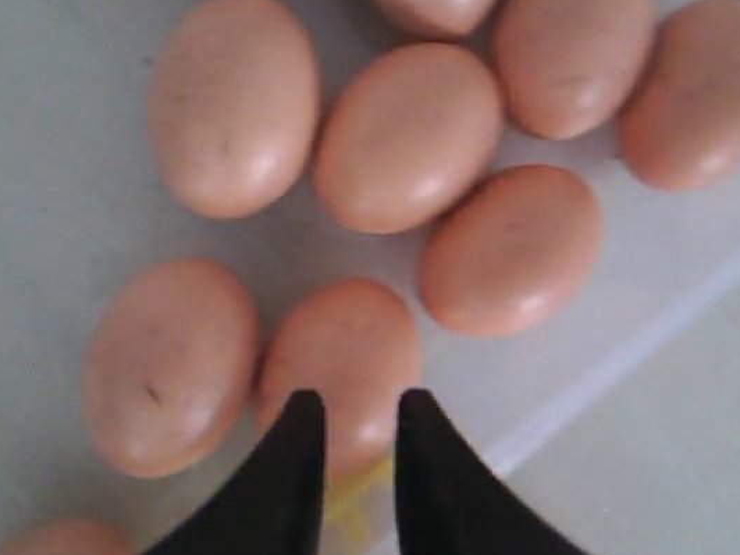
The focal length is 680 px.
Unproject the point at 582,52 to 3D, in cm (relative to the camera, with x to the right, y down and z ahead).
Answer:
(5.3, -5.7, 17.2)

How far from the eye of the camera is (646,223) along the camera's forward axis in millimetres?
229

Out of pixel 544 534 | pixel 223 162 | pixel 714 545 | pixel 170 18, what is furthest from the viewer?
pixel 714 545

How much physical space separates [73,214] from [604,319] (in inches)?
6.71

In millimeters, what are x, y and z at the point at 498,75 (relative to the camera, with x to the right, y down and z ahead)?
(35, -55, 186)

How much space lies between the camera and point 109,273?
20.3 centimetres

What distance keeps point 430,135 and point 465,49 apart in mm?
35

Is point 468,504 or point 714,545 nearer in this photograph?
point 468,504

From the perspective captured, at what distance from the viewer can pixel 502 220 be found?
0.178 m

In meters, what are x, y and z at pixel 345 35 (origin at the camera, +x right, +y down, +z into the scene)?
(-0.007, -0.073, 0.205)

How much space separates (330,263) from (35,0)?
111mm

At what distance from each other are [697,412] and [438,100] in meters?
0.150

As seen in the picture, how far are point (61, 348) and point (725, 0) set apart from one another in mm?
210

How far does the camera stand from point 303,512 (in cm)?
8.7

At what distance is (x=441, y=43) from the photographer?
0.567 feet

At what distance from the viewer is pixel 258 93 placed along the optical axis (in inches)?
6.26

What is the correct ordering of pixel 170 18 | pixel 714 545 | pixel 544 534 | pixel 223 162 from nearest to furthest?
pixel 544 534
pixel 223 162
pixel 170 18
pixel 714 545

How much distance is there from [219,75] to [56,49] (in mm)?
67

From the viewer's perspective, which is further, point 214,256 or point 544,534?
point 214,256

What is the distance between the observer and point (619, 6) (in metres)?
0.170

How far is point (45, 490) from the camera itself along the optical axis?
0.208 m

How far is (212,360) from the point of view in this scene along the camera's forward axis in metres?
0.170

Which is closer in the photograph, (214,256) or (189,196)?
(189,196)
